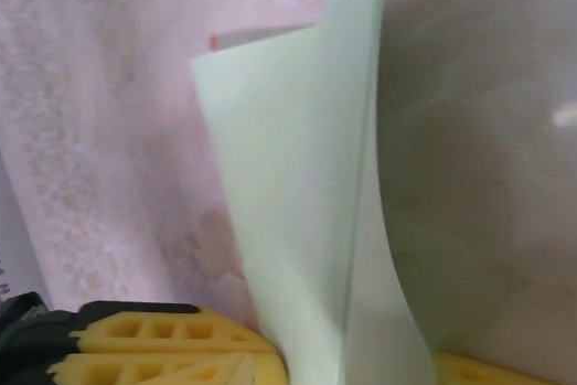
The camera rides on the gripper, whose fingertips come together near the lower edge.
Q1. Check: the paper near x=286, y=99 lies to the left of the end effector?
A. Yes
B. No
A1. A

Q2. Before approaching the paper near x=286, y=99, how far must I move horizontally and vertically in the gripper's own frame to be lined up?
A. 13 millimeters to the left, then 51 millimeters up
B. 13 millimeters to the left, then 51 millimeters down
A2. A

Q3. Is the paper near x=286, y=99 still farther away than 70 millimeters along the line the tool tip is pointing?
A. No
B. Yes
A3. A

